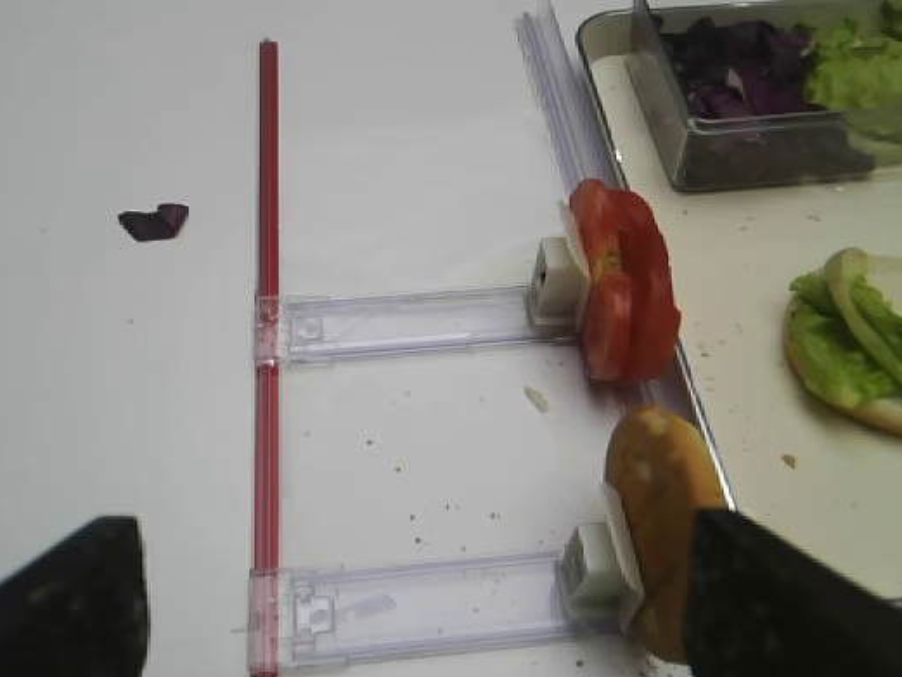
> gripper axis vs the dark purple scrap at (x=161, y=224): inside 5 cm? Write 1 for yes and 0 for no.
0
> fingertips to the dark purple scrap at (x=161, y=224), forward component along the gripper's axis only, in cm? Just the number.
34.5
